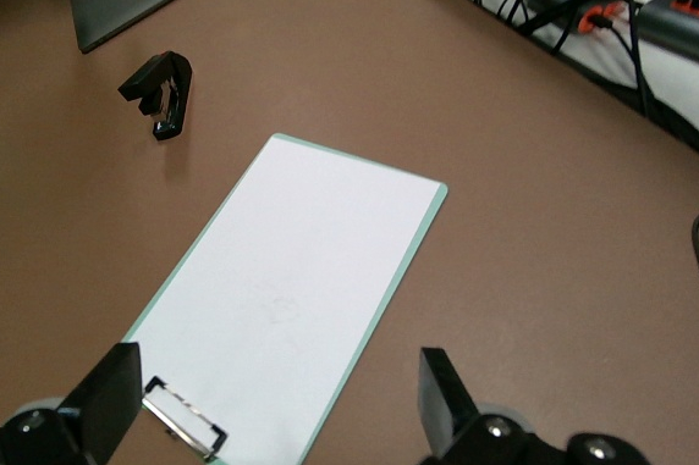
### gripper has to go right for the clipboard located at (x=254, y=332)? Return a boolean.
False

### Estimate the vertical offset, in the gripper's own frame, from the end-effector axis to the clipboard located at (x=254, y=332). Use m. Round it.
0.10 meters down.

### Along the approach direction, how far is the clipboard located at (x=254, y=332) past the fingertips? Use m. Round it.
Approximately 0.25 meters.

